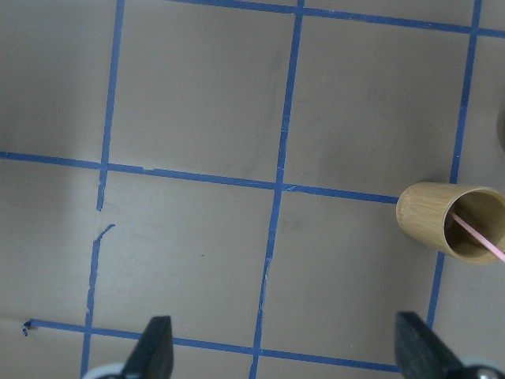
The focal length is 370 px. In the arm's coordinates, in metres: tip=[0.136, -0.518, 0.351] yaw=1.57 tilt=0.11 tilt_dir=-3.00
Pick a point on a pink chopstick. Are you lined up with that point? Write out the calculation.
Pink chopstick: pixel (477, 236)
Where the gripper would land: (268, 229)
Gap right in the image ≈ 0.229 m
Gap up in the image ≈ -0.001 m
Image right, in the arm's axes = (cos(yaw), sin(yaw)) = (cos(1.57), sin(1.57)) = (0.001, 1.000)
Image up, in the arm's axes = (-sin(yaw), cos(yaw)) = (-1.000, 0.001)
Move = gap right · image right + gap up · image up = 0.229 · (0.001, 1.000) + (-0.001) · (-1.000, 0.001) = (0.001, 0.229) m
Target = tip + move = (0.136, -0.518) + (0.001, 0.229) = (0.137, -0.289) m
Distance to move = √(0.001² + 0.229²) = 0.229 m
Lined up (within 0.02 m)? 0.229 ≥ 0.02, so no
